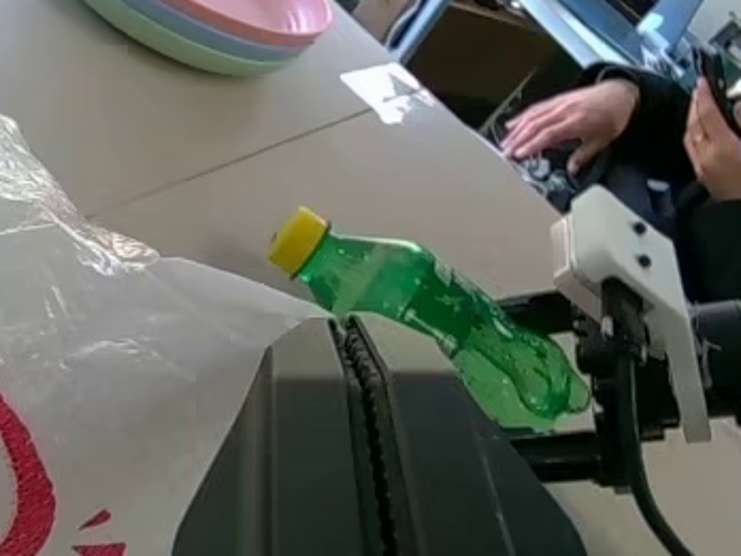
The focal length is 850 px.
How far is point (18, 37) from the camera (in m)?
0.416
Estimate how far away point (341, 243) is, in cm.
36.1
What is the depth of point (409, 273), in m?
0.327
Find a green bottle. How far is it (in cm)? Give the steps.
Pixel: (516, 373)
Endpoints: (287, 221), (575, 410)
Apparent size = sqrt((575 - 287)**2 + (410 - 221)**2) = 344 px
True size ~ 14.3 cm
Distance = focal length * true size / apparent size = 850 * 14.3 / 344 = 35.3 cm
